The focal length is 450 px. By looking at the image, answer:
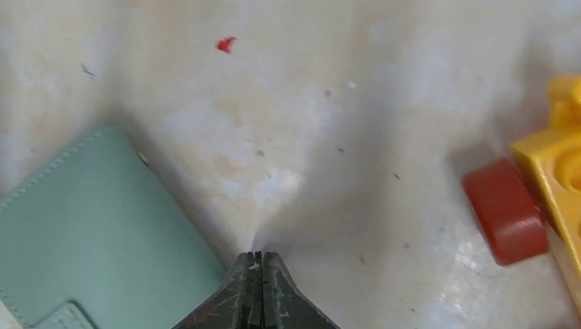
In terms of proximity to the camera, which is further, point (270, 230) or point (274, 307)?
point (270, 230)

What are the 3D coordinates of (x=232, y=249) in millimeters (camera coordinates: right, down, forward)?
(-20, 30, 155)

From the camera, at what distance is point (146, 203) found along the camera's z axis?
144 millimetres

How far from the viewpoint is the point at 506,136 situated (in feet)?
0.43

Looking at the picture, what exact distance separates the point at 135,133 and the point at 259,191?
0.05 meters

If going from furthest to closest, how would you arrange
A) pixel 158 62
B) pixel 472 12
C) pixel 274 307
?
pixel 158 62 > pixel 472 12 > pixel 274 307

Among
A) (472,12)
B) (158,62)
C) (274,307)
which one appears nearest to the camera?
(274,307)

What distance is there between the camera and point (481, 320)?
5.54 inches

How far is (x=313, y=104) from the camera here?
0.459ft

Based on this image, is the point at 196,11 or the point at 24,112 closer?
the point at 196,11

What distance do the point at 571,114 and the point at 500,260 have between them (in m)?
0.04

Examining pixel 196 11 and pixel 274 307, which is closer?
pixel 274 307

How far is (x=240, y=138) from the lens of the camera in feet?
0.48

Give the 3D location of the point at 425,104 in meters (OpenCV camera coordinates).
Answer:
(0.039, -0.017, 0.133)

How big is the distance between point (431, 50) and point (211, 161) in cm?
7.6

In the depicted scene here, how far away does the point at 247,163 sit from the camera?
0.486 feet

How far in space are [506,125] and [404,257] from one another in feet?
0.16

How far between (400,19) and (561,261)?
0.08m

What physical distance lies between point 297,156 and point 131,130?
0.196 ft

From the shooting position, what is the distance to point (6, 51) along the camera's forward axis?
15.9 centimetres

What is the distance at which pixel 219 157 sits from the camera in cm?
15.0

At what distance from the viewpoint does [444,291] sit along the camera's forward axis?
0.465 ft

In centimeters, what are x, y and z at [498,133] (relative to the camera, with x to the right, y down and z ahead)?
(5.9, -0.9, 13.0)
